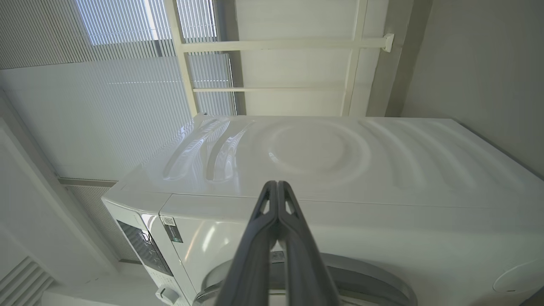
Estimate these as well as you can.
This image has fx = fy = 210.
**what depth is point (164, 90) at
Options: 19.9 inches | 42.1 inches**
42.1 inches

**Quick check: how far is point (67, 91) from point (406, 205)?
Options: 20.9 inches | 64.2 inches | 36.6 inches**
64.2 inches

**Tell me the distance between the camera and point (406, 205).
Options: 5.8 inches | 11.5 inches**
11.5 inches

**What depth does the camera see point (228, 157) at?
Options: 16.5 inches | 7.5 inches**
16.5 inches

**Can you tell me whether point (376, 15) or point (67, 91) is closer to the camera?
Options: point (376, 15) | point (67, 91)**
point (376, 15)

**Estimate how far from the lens point (167, 114) is.
Options: 44.6 inches | 23.4 inches**
44.6 inches

**Find the real distance, not the image one, between point (167, 114) and point (376, 15).
Options: 12.0 inches | 42.7 inches | 22.6 inches**
42.7 inches

**depth of point (123, 92)
Options: 91.0 inches | 9.6 inches | 43.0 inches | 20.3 inches**
43.0 inches

